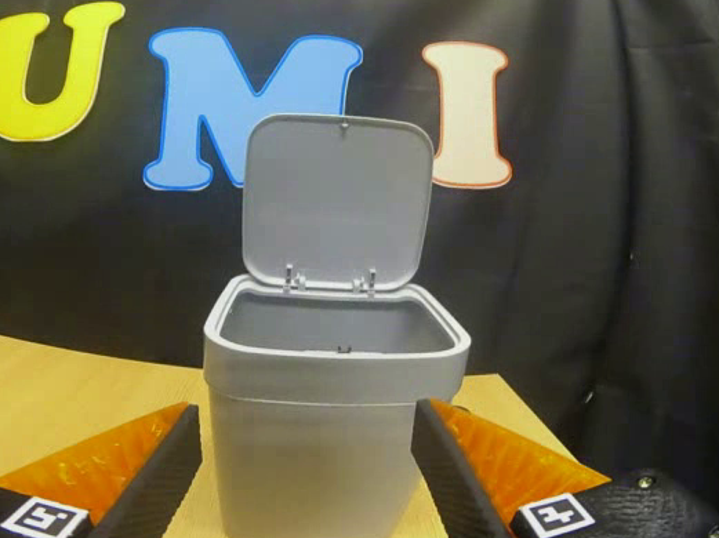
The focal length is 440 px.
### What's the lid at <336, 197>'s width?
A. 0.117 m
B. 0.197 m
B

